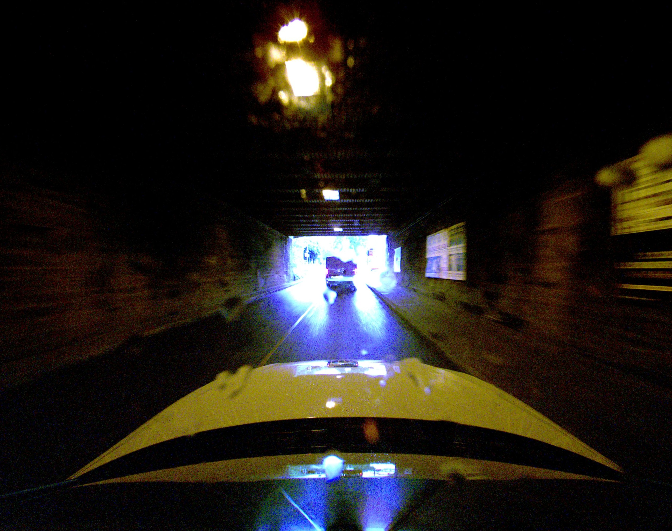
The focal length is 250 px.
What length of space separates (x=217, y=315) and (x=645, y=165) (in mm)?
9771

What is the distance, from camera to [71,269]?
463 cm

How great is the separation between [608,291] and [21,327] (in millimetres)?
8630

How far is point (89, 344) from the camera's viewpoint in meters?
4.74

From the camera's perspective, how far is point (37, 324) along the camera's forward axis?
4066 mm

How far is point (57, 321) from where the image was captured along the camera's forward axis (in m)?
4.35

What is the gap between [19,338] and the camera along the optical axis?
3.83 m

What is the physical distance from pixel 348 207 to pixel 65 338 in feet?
34.8

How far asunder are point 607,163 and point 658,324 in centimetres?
213

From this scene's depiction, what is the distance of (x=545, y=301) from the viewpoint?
451 centimetres

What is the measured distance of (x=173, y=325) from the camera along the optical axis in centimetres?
632

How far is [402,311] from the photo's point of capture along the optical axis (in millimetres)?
7621

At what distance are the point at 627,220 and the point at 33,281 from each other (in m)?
8.67

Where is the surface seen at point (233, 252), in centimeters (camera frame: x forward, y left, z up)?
(1139, 485, 51)

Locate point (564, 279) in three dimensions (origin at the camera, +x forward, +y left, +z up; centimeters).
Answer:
(414, -368, -25)

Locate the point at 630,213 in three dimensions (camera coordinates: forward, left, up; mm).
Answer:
(3155, -3643, 625)

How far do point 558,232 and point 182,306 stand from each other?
937 cm

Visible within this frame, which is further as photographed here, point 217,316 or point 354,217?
point 354,217

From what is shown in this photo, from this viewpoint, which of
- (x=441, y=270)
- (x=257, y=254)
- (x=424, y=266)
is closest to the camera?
(x=441, y=270)

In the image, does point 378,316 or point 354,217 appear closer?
point 378,316

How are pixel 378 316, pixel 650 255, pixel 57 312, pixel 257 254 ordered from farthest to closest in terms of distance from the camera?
1. pixel 257 254
2. pixel 378 316
3. pixel 57 312
4. pixel 650 255

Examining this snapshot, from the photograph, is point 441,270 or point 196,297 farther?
point 441,270

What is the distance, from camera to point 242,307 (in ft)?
32.3
